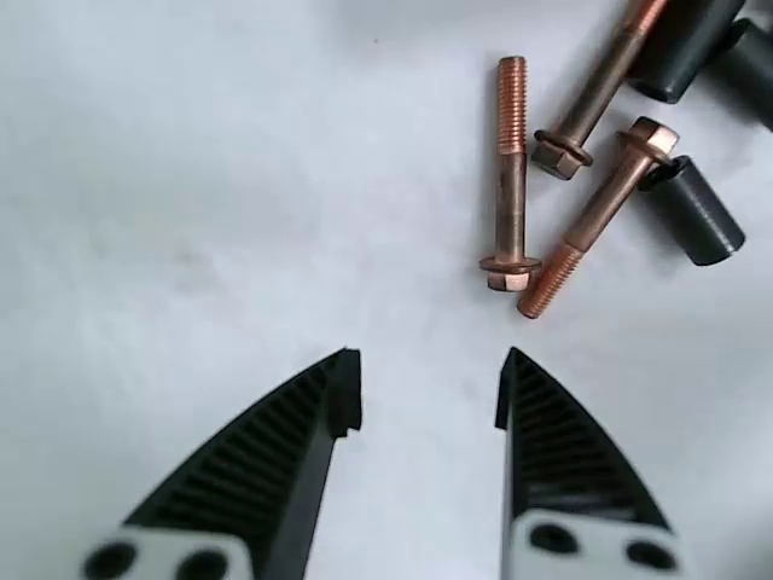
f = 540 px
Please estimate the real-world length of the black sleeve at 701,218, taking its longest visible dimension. 3.8 cm or so.
